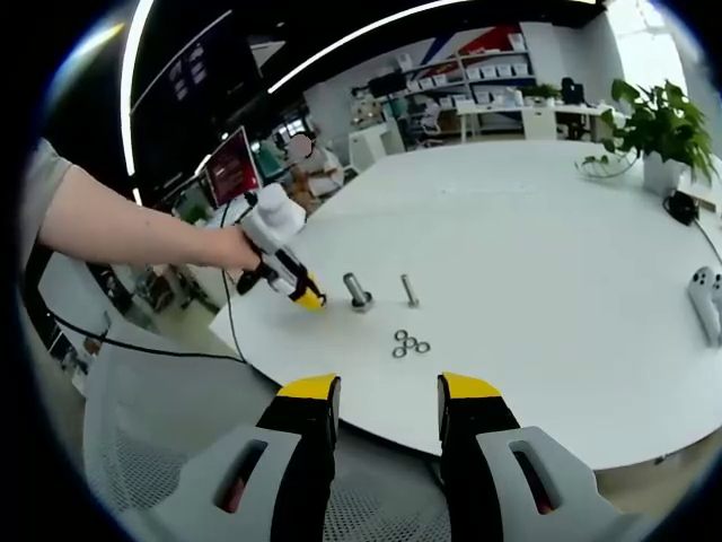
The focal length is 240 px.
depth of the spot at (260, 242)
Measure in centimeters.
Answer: around 28.5 cm
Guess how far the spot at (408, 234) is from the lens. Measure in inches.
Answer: around 20.4 in
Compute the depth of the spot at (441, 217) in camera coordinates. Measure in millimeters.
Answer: around 529 mm
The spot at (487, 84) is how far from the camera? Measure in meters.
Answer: around 3.221 m
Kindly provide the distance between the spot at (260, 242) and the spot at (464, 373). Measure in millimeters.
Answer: around 302 mm
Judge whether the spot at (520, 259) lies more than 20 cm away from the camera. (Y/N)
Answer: Y
